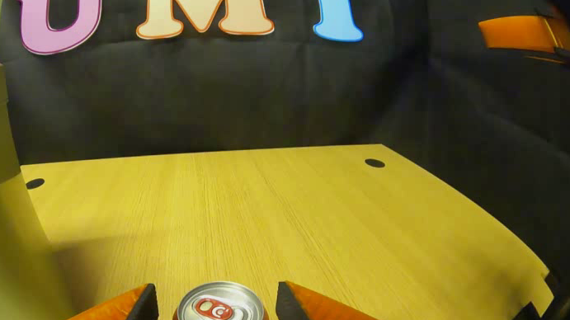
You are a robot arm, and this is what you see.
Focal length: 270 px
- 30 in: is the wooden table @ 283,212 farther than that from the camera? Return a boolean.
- False
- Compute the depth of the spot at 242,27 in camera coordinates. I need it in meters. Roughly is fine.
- Maybe 0.54 m.
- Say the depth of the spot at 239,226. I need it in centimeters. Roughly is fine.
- The spot at 239,226 sits about 37 cm away.
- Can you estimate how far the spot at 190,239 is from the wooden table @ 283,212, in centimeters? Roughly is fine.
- My estimate is 16 cm.
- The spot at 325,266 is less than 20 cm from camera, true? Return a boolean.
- False
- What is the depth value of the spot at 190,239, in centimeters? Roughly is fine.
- Looks like 32 cm.
